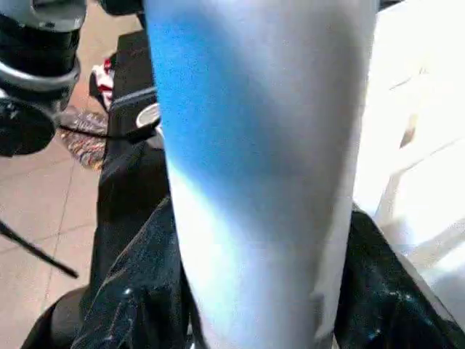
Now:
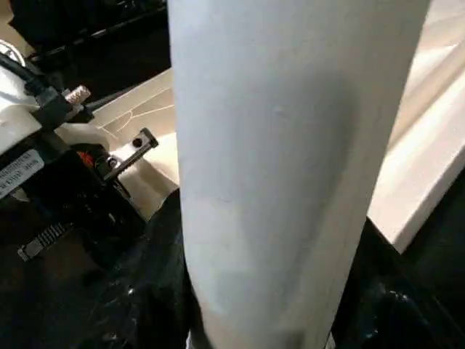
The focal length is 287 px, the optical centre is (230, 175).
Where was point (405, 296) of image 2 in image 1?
on the gripper
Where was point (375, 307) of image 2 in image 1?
on the gripper
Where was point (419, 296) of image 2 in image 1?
on the gripper
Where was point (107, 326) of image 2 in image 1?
on the gripper
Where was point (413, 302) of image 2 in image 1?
on the gripper
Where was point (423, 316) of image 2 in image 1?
on the gripper
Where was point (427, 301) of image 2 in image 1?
on the gripper
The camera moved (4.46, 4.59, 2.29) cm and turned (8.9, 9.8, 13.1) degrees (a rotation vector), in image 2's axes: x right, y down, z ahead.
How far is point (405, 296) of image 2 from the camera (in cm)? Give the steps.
Same point in image 1: it moves with the camera, so can't triangulate
Depth ≈ 5.8 cm
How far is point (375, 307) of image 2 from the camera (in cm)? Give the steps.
Same point in image 1: it moves with the camera, so can't triangulate
Depth ≈ 6.2 cm
